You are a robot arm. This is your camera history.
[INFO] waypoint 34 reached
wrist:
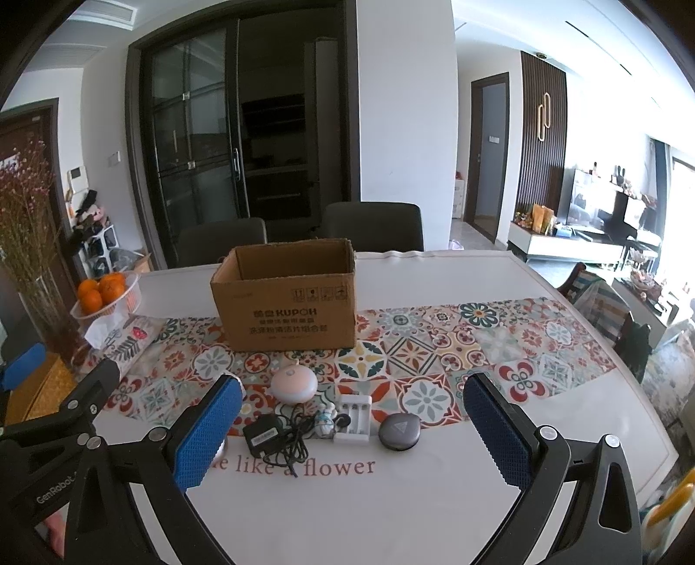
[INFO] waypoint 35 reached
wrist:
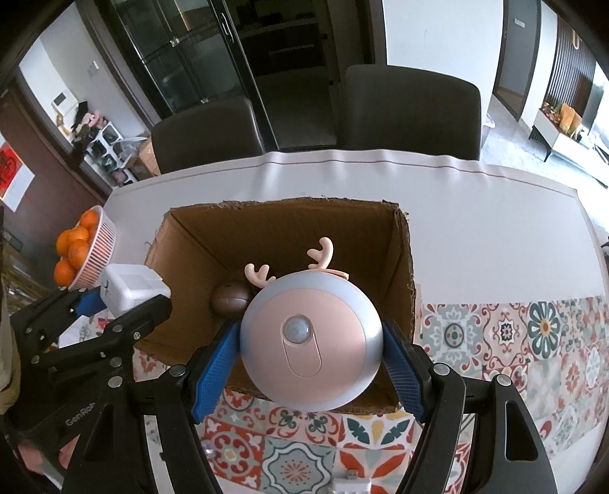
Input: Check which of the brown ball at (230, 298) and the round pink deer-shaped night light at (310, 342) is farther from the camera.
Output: Looks like the brown ball.
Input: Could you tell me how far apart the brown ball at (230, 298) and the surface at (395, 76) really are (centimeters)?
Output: Best guess: 58.8 centimetres.
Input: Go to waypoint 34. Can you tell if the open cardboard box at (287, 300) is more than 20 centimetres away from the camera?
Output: Yep
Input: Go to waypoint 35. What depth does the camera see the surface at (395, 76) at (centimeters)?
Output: Depth: 39.9 centimetres.
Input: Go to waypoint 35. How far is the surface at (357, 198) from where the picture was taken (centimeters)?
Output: Its depth is about 36.6 centimetres.
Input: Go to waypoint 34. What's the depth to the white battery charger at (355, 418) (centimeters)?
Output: Roughly 34.6 centimetres.
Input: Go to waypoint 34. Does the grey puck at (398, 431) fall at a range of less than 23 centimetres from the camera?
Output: Nope
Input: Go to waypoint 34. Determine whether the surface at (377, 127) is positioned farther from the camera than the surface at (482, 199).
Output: Nope
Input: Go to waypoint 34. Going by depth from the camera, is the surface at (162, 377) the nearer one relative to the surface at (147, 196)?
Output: Yep
